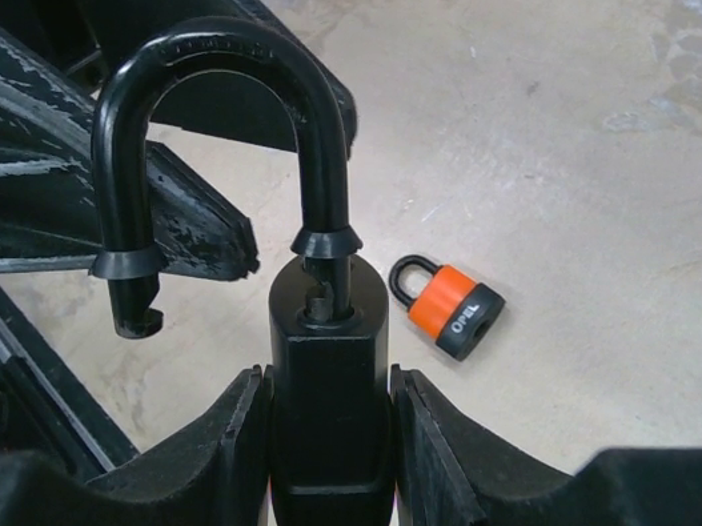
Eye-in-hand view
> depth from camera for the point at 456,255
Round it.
About 15 in.
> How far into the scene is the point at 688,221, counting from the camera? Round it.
13 in or so.
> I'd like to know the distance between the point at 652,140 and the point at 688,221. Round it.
2 in or so.
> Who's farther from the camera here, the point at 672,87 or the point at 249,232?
The point at 672,87, it's more distant.
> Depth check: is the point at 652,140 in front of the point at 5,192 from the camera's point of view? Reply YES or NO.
NO
